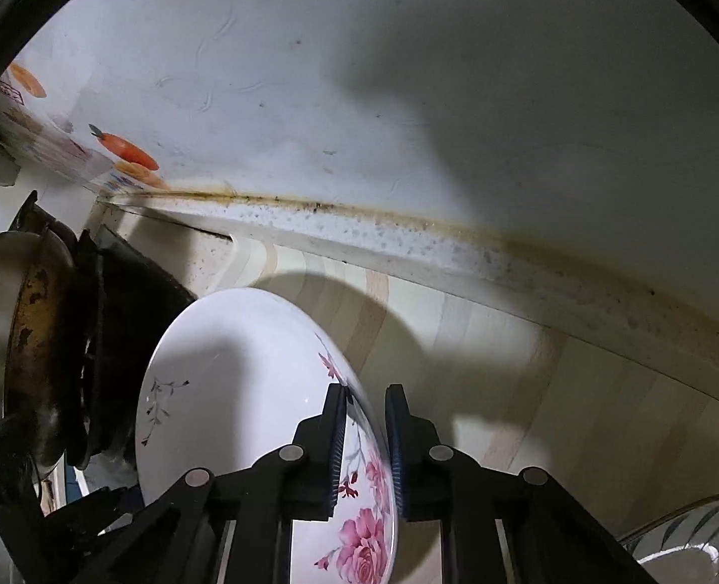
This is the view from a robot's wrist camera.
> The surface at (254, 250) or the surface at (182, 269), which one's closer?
The surface at (254, 250).
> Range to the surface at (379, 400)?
~13.3cm.
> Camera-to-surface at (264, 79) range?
~5.6cm.
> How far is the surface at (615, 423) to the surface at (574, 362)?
~3.3cm.
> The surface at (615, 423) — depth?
~8.1cm.
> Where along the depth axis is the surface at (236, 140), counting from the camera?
~9.4cm.
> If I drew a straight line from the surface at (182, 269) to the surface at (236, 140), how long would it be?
~20.0cm.
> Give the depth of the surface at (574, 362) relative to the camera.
~9.8cm.
